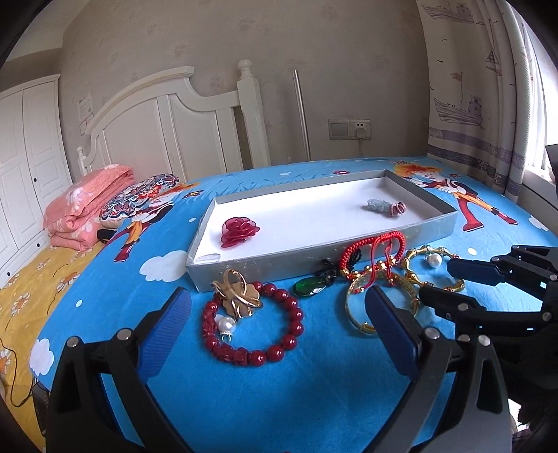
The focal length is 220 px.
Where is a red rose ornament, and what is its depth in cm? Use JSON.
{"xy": [239, 232], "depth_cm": 24.2}
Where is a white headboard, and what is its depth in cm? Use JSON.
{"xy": [167, 132], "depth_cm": 89.5}
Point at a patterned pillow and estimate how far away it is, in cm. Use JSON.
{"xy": [140, 199], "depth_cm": 62.9}
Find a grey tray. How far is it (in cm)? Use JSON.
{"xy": [314, 260], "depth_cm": 18.1}
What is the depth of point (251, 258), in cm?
17.4
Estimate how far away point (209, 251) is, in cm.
23.8
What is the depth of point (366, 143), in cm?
79.6
